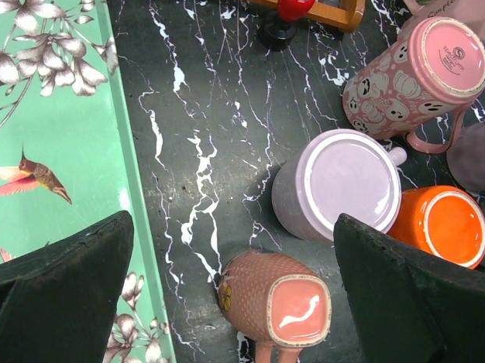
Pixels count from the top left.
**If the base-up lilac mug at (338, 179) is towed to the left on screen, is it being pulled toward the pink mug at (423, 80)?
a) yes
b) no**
b

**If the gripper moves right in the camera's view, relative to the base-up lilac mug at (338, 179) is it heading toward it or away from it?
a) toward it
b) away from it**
a

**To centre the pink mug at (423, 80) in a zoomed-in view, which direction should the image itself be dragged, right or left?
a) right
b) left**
b

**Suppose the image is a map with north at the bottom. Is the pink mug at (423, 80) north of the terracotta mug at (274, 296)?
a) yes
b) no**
b

